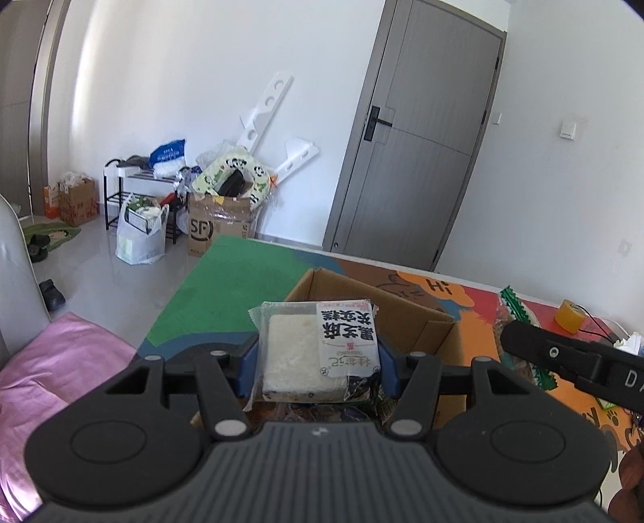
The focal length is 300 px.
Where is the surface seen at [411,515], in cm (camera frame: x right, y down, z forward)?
(1.5, 4.1, 3.5)

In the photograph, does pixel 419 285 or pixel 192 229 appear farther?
pixel 192 229

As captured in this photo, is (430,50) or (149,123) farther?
(149,123)

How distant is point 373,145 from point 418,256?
2.825 feet

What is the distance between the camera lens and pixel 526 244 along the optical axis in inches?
46.46

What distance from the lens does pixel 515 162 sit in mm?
1306

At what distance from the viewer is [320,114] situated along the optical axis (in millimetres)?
1640

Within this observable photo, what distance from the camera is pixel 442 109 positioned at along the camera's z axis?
1.60m

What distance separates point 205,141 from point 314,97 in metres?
0.74

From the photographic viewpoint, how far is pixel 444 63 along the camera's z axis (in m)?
1.45

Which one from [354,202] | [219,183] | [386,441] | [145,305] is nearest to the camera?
[386,441]

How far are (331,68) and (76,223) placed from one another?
2091 millimetres

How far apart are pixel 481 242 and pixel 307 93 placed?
136.3 cm

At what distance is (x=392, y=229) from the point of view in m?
2.01

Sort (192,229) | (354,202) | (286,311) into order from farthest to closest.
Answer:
1. (354,202)
2. (192,229)
3. (286,311)

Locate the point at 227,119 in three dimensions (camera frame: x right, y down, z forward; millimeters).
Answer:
(-574, -934, 1642)

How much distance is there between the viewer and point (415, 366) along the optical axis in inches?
3.88

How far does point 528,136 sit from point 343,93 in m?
1.10

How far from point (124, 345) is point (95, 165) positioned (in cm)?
201.0

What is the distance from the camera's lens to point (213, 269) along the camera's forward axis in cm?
42.7

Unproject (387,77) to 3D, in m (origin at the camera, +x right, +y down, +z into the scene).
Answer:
(0.412, -1.164, 1.523)

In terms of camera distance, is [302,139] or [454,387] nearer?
[454,387]

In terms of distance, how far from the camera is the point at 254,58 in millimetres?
1456
